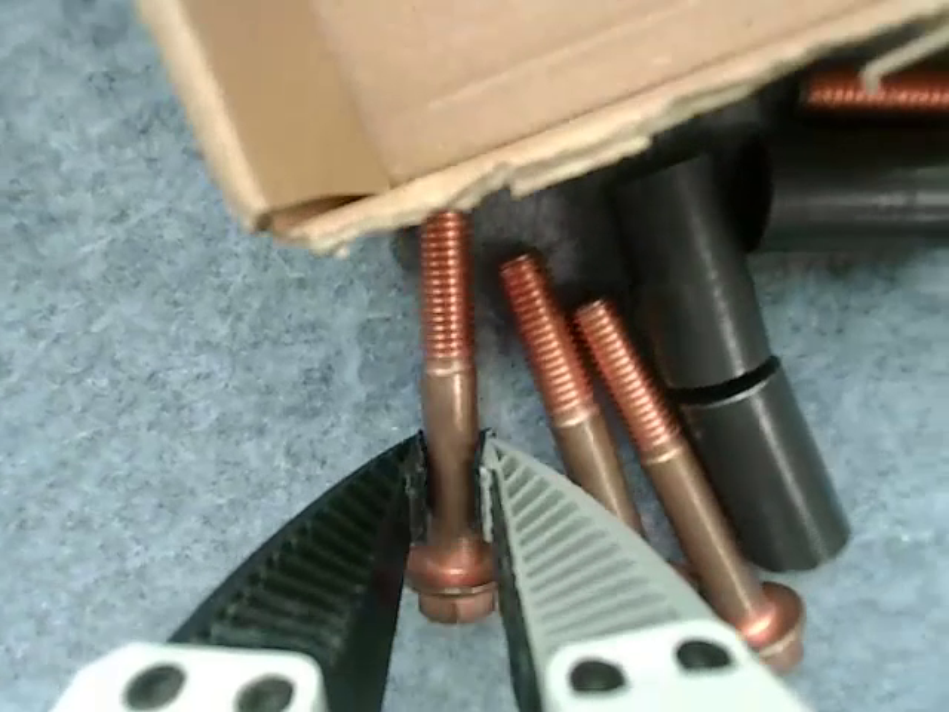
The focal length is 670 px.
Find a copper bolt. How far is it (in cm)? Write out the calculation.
Pixel: (765, 614)
Endpoints: (578, 327), (795, 664)
Apparent size = sqrt((795 - 578)^2 + (664 - 327)^2) = 401 px
Actual size ≈ 7.5 cm
Depth = focal length * actual size / apparent size = 670 * 7.5 / 401 = 12.5 cm
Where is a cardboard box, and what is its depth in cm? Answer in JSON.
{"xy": [347, 117], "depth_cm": 10.8}
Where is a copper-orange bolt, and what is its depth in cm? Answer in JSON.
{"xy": [835, 89], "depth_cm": 11.0}
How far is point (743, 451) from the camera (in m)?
0.115
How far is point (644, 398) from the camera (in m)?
0.121
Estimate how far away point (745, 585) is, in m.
0.123
